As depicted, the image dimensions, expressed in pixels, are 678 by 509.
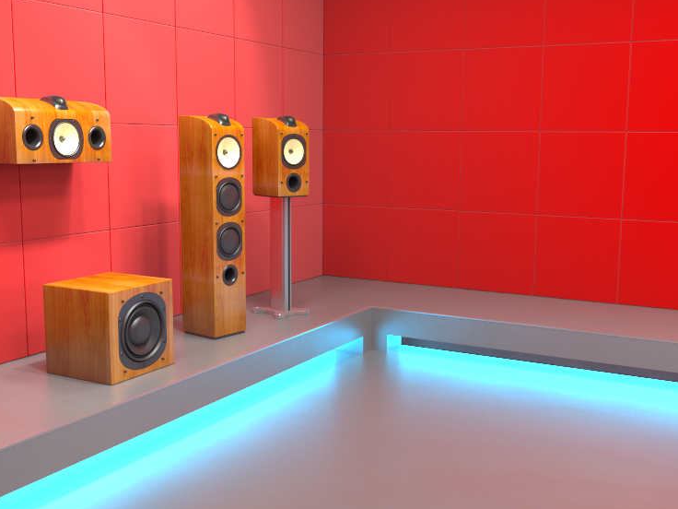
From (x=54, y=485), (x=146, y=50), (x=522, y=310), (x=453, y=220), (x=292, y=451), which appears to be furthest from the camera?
(x=453, y=220)

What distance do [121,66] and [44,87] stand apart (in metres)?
0.47

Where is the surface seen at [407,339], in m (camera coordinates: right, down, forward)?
(0.40, 0.50, 4.77)

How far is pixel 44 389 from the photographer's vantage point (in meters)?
3.09

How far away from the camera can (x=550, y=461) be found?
3.04 meters

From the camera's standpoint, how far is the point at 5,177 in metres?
3.39

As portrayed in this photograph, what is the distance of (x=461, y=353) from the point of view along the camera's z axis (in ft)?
15.1

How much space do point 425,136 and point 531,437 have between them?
96.4 inches

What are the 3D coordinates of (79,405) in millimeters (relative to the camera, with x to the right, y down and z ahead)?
(-914, 532, 2912)

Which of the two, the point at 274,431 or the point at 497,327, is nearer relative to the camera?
the point at 274,431

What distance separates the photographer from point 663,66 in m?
4.47

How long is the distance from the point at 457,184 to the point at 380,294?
0.85 metres

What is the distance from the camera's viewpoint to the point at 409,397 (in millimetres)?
3799

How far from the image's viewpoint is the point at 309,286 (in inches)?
208

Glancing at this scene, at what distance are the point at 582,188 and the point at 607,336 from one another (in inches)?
43.2

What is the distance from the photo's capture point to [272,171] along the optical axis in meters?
4.24

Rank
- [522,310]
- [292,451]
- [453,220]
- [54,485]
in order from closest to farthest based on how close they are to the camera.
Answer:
[54,485] < [292,451] < [522,310] < [453,220]

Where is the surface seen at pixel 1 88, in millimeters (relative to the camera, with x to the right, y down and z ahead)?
(-1360, -670, 3338)

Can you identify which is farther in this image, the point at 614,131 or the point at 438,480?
the point at 614,131

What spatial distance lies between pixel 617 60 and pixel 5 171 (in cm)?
327

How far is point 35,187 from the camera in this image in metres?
3.52

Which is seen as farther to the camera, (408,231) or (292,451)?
(408,231)

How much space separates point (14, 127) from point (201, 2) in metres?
1.58
